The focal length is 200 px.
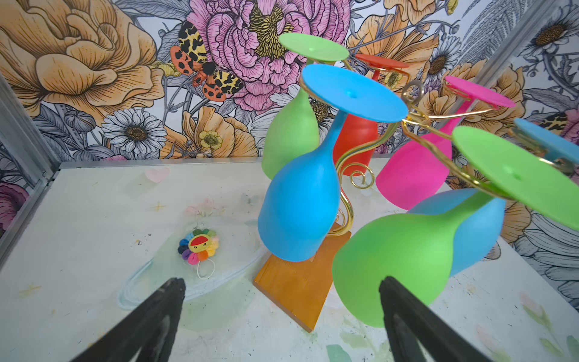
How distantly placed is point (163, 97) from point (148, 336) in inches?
19.21

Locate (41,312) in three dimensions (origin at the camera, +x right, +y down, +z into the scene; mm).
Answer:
(-339, 182, 287)

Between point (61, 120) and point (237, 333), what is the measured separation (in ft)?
1.738

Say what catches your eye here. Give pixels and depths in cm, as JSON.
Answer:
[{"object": "rainbow flower toy", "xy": [199, 249], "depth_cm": 37.1}]

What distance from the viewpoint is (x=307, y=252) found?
220 mm

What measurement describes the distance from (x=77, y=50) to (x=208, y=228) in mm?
381

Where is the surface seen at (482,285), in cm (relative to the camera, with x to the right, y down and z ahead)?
(46.0, 23.9, 46.8)

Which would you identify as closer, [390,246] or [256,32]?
[390,246]

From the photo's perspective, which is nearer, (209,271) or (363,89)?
(363,89)

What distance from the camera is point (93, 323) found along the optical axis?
0.290 m

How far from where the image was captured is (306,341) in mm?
327

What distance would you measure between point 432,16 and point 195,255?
0.736m

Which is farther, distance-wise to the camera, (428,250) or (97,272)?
(97,272)

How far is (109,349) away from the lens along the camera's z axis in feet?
0.189

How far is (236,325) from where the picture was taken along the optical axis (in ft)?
1.061

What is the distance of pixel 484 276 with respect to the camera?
0.485m

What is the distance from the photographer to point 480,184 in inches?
4.16

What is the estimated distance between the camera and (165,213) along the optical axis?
0.428 meters
